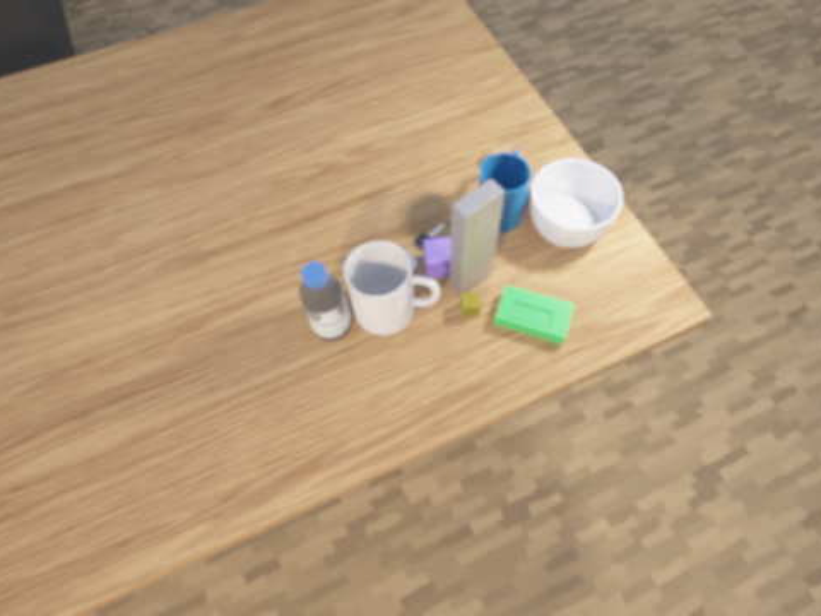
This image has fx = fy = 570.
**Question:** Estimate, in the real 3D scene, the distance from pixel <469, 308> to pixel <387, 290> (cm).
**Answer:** 12.5

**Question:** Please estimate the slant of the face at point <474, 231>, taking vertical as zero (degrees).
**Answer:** 0

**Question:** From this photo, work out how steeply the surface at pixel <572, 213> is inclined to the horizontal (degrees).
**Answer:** 0

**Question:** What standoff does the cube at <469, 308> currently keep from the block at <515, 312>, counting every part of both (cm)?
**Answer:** 2.3

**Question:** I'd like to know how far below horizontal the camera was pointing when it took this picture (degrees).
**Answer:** 62

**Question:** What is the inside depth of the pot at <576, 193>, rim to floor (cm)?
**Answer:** 6.4

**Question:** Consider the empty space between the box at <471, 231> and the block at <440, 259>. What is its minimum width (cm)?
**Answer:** 1.0

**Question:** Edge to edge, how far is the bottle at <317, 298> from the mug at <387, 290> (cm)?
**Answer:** 0.7

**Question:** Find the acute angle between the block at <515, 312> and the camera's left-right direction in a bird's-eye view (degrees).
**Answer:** 20

